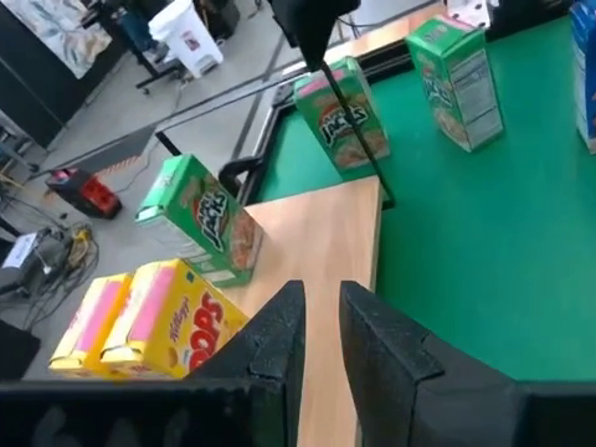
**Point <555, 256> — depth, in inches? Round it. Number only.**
13

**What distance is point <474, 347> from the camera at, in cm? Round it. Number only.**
31

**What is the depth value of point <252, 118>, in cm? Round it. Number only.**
274

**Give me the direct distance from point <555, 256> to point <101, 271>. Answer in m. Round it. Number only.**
2.58

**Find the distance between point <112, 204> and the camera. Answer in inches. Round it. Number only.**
113

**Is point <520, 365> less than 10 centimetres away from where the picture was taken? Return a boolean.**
false

